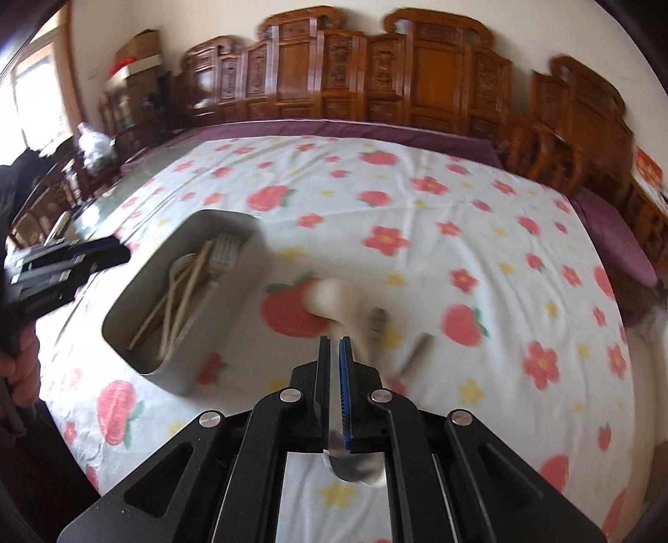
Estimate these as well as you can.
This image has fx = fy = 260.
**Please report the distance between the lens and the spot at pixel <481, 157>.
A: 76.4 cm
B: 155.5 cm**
A

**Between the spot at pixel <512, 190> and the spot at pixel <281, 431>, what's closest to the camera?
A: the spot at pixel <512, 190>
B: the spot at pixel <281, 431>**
B

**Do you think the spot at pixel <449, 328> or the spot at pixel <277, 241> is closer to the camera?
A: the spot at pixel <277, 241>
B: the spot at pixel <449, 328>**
B

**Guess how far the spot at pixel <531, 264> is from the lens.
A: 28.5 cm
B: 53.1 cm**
A

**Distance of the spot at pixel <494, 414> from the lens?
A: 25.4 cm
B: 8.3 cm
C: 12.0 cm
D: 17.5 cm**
D

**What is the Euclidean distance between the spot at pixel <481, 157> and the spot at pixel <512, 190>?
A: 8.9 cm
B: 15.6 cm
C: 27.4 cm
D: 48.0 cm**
D

